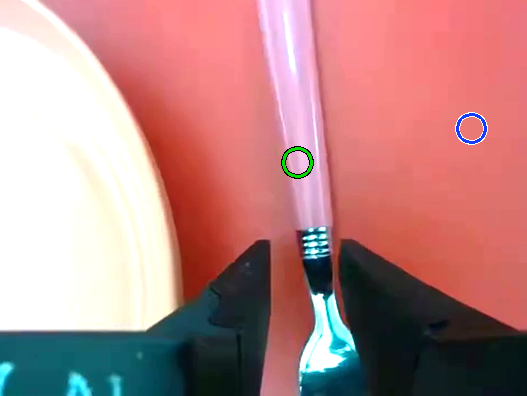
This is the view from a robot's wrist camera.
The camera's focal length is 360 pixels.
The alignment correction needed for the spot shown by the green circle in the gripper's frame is 0.2 cm left and 2.5 cm up.
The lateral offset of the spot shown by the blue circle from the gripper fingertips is 5.3 cm right.
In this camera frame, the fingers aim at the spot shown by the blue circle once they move up.
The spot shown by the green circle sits 12.1 cm from the camera.
